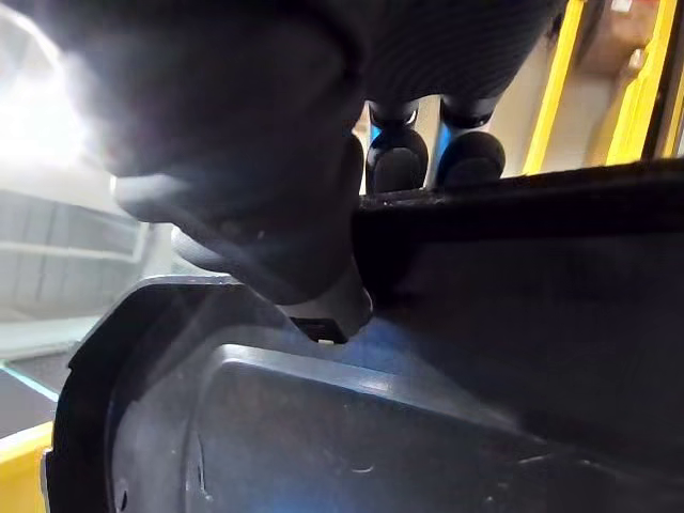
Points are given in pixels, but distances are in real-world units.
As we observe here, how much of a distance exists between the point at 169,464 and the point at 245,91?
18.3cm

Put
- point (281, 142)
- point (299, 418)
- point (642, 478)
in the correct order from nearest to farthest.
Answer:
point (281, 142), point (642, 478), point (299, 418)

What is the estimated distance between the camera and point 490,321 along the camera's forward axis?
103 millimetres

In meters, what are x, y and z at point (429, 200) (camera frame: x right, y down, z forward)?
(0.028, -0.020, 0.094)

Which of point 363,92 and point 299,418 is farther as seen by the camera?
point 299,418

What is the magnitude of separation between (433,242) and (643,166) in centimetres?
5.2

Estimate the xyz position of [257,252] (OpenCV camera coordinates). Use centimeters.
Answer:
(-1.6, -0.3, 6.7)

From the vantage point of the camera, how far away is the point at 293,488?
0.409 feet

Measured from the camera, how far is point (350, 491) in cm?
11.4

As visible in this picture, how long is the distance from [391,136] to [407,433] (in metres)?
0.111

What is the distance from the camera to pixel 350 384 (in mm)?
118

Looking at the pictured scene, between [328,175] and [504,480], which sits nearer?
[328,175]

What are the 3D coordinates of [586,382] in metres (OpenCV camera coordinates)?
(0.071, 0.032, 0.091)

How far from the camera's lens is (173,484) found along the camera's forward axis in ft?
0.520

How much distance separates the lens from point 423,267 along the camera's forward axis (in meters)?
0.109

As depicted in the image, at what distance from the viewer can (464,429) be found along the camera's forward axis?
10.1cm

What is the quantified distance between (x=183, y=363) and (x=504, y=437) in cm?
14.6

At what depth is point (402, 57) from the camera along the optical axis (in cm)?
6.8

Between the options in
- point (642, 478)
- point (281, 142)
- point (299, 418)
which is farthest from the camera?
point (299, 418)

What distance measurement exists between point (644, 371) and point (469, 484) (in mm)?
58

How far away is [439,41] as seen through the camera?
65mm

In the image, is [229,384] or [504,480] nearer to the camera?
[504,480]

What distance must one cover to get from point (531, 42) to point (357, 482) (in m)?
0.135
